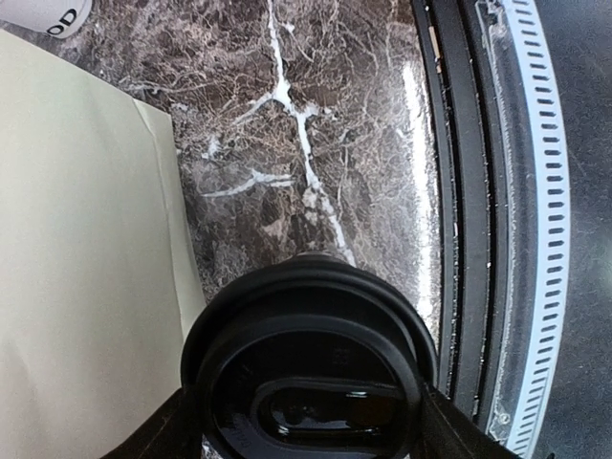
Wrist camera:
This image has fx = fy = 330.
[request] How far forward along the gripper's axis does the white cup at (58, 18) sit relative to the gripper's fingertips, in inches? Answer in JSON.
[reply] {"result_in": 8.5}
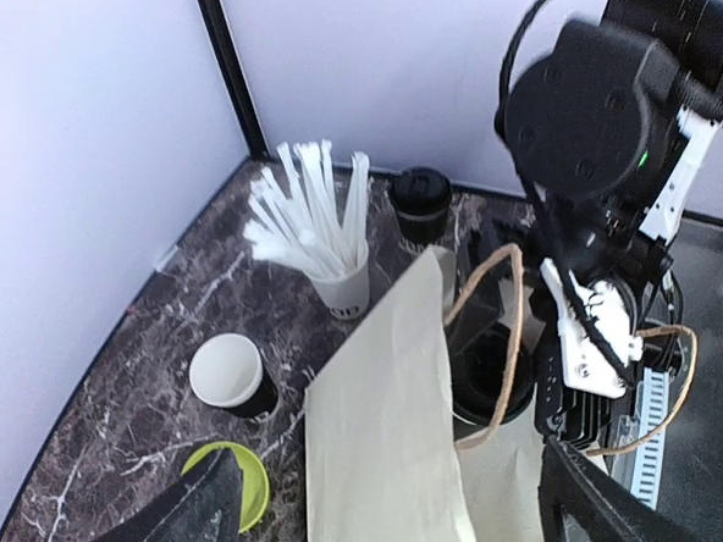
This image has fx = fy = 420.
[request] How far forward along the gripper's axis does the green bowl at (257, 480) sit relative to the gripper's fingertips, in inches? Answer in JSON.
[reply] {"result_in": 8.6}
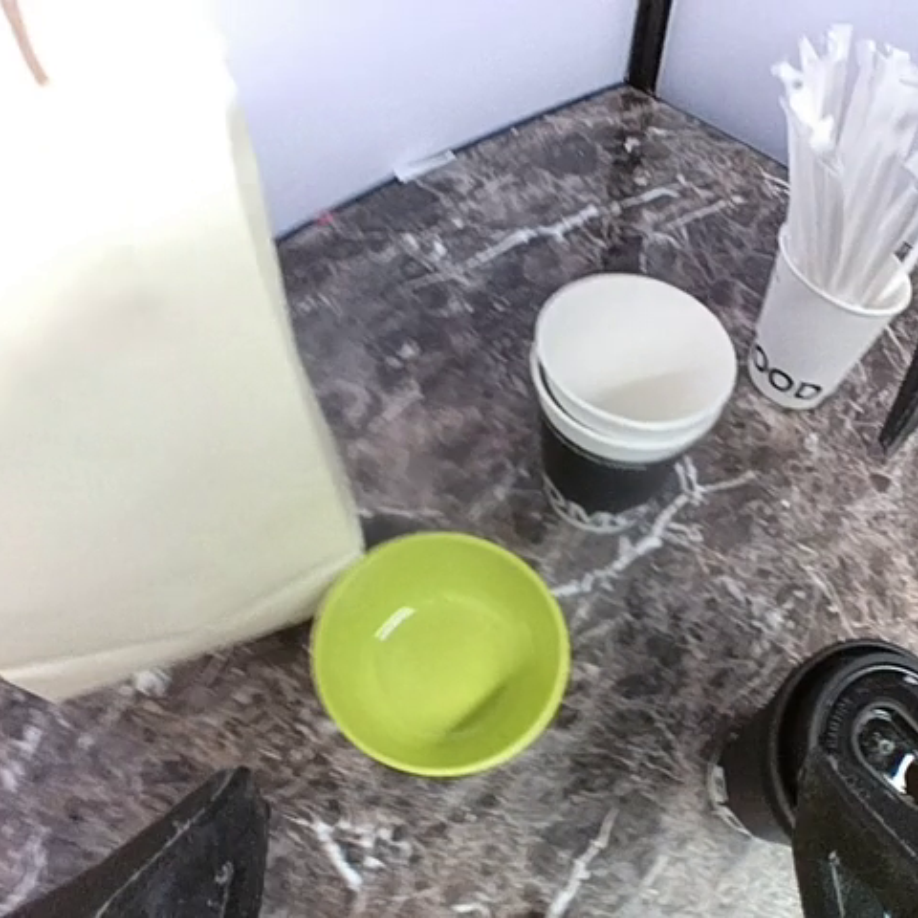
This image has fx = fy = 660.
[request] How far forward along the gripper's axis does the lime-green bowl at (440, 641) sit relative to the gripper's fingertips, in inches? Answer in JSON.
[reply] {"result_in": 7.6}
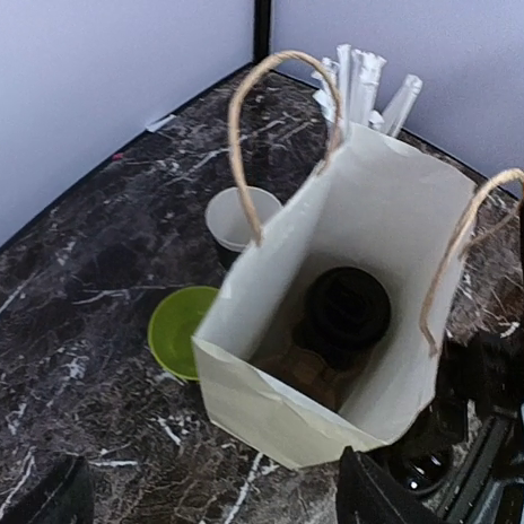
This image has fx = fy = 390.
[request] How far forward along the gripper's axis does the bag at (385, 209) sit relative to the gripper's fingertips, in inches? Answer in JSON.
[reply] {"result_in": 9.7}
